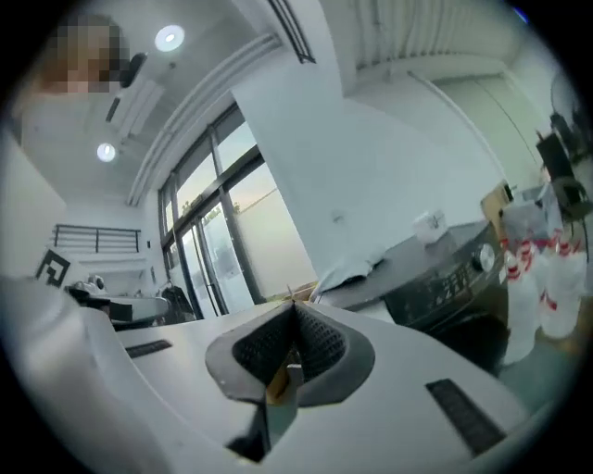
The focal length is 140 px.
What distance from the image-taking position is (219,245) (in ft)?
6.797

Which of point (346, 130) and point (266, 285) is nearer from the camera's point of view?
point (346, 130)

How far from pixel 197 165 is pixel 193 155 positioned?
20.78 inches

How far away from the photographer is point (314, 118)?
1264 millimetres

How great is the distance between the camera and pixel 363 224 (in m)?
1.091

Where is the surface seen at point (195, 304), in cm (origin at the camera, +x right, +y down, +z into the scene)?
(-194.4, 135.4, 220.6)

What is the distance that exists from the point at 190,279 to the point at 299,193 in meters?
2.704

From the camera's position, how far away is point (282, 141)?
1.388m

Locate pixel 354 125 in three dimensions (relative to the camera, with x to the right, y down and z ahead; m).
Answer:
(0.571, -1.076, 1.122)

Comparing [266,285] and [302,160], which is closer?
[302,160]

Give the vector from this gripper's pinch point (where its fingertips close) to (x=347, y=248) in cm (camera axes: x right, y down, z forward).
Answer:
(43.7, 6.7, 102.4)

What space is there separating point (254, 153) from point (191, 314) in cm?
301.0

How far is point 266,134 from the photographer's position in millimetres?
1469

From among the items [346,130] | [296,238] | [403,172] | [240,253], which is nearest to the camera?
[403,172]

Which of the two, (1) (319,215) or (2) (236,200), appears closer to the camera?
(1) (319,215)

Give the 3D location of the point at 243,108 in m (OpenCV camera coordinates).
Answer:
(-0.828, -1.953, 1.666)

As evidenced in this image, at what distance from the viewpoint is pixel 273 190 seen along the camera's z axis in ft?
5.842

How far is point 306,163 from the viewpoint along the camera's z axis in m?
1.283

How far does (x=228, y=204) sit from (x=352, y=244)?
1.856 meters

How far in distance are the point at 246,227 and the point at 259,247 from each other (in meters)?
0.361

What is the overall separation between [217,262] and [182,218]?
1260 mm

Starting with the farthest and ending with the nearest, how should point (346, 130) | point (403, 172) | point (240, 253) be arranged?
point (240, 253), point (346, 130), point (403, 172)

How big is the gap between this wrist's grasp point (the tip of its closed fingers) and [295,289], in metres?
1.637

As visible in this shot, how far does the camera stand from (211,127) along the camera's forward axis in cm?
239.6

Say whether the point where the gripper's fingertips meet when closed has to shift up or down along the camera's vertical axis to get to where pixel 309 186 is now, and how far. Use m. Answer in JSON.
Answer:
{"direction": "up", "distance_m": 0.498}

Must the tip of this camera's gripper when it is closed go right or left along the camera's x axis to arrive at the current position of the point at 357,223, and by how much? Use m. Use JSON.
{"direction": "right", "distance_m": 0.512}

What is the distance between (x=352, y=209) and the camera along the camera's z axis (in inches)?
44.37
